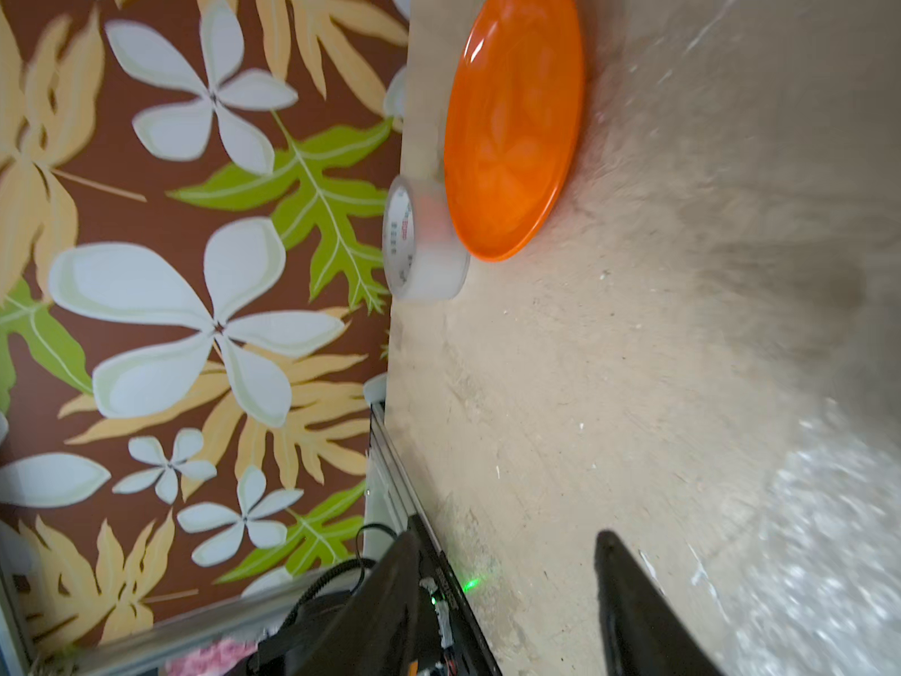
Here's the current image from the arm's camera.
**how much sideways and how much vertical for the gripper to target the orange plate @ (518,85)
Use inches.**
Go 0 inches right and 4 inches up.

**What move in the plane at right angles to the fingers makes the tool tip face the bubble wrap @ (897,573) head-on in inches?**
That's 4 inches right and 1 inch down.

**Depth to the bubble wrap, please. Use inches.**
The bubble wrap sits about 4 inches away.

